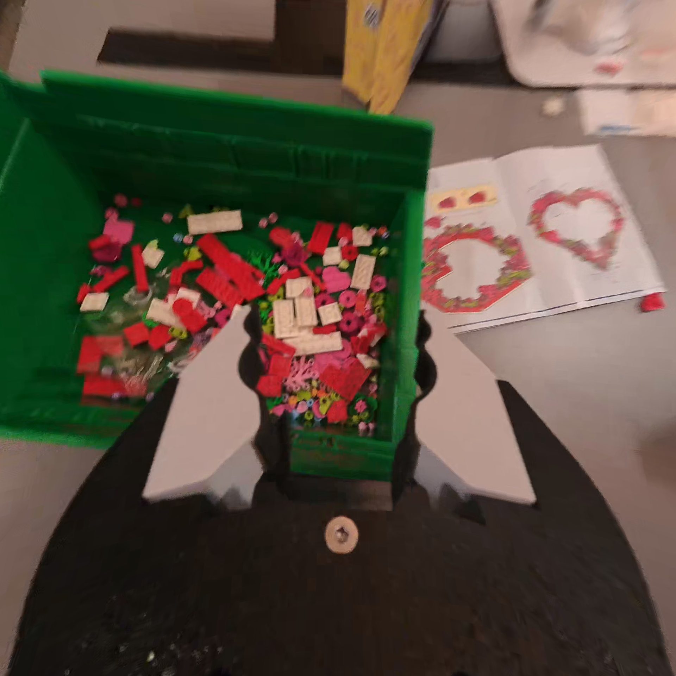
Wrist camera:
The distance between the lens and pixel x=653, y=462 is 24 centimeters.
The range from the camera to pixel x=239, y=64 is 31 centimeters.
From where the picture was taken, pixel x=335, y=315 is about 24 centimeters away.
Looking at pixel x=213, y=321 and pixel x=373, y=475, what sits nearer the lens is pixel x=373, y=475.
From the lens, pixel x=48, y=339 is about 22 centimeters away.
distance from pixel x=239, y=64 to pixel x=213, y=321 is roughly 29 centimeters
